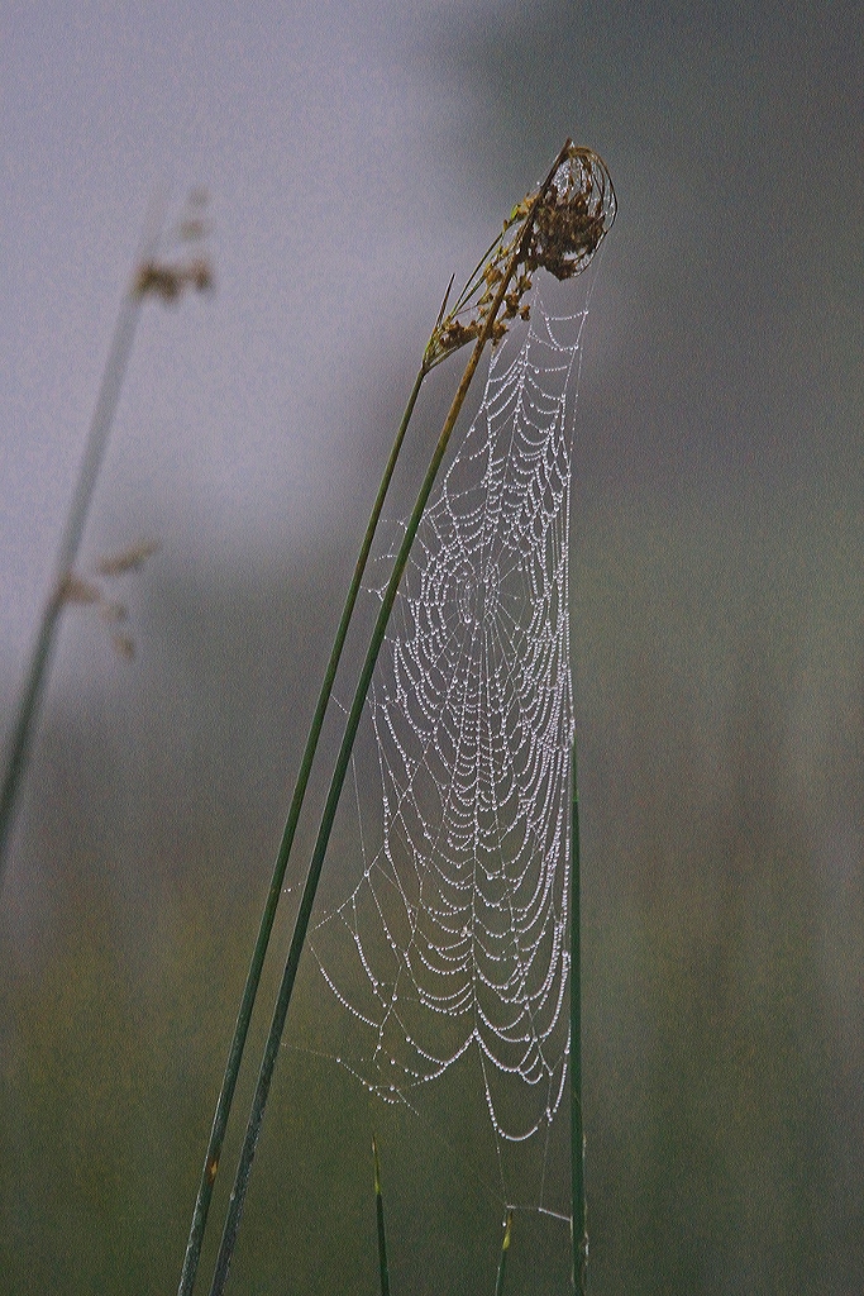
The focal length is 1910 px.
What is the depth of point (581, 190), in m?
0.429
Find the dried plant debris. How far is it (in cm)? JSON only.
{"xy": [545, 248], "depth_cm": 42.3}
